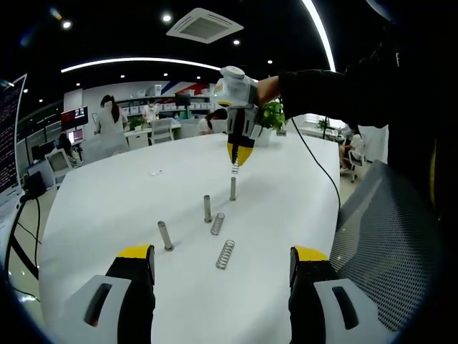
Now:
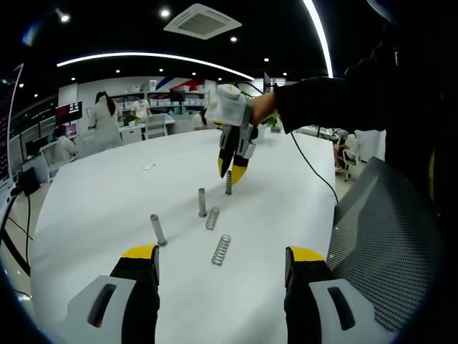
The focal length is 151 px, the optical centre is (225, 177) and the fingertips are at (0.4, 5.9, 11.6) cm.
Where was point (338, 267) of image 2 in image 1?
[340, 271]
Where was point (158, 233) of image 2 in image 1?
[165, 238]
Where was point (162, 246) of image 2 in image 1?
[169, 250]
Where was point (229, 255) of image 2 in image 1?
[233, 260]
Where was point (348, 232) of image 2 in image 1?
[350, 236]
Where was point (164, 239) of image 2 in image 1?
[170, 244]
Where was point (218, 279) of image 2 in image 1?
[222, 283]
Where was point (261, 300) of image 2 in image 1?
[266, 302]
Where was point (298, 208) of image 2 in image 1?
[301, 212]
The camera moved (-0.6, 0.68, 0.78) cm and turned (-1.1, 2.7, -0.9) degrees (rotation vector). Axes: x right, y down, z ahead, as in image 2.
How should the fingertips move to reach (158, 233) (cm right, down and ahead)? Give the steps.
In image 1: (165, 238)
Lens distortion: too large to triangulate
Depth by eye ≈ 19.8 cm
Right of the camera ≈ -10.0 cm
Down from the camera ≈ 8.2 cm
From the fingertips = (right, down, depth) - fingertips = (-10.0, 8.2, 19.8) - (0.4, 5.9, 11.6) = (-10.4, 2.3, 8.2) cm
Would the fingertips close on that exact spot? no
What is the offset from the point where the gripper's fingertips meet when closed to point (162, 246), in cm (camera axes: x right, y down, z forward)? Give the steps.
In image 1: (169, 250)
Lens distortion: too large to triangulate
Depth by eye ≈ 20.8 cm
Right of the camera ≈ -10.0 cm
Down from the camera ≈ 10.8 cm
From the fingertips = (right, down, depth) - fingertips = (-10.0, 10.8, 20.8) - (0.4, 5.9, 11.6) = (-10.4, 4.9, 9.2) cm
Would the fingertips close on that exact spot? no
